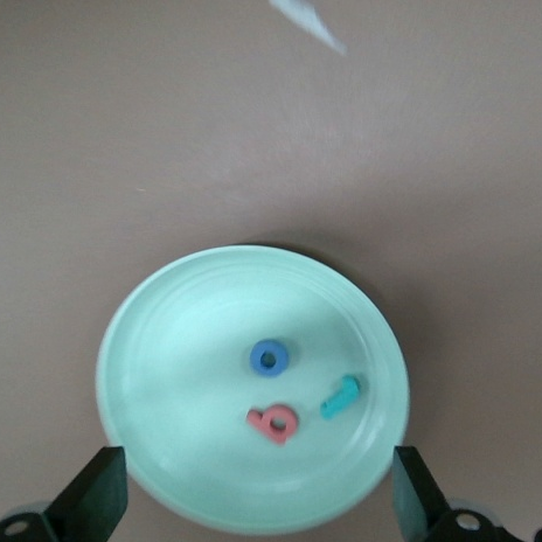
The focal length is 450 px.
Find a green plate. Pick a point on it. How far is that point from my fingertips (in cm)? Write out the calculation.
Where the fingertips would meet: pixel (261, 456), depth: about 16.4 cm
Green plate: pixel (250, 398), depth: about 30.6 cm
Ahead = object depth - fingertip depth = 30.6 - 16.4 = 14.2 cm
Right of the fingertips: about -1.6 cm
Down from the fingertips: about 1.4 cm
Distance = sqrt(ahead^2 + right^2 + down^2) = sqrt(14.2^2 + (-1.6)^2 + 1.4^2) = 14.4 cm
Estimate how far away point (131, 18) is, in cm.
26.2
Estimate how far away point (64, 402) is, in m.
0.321
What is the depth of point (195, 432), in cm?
31.3
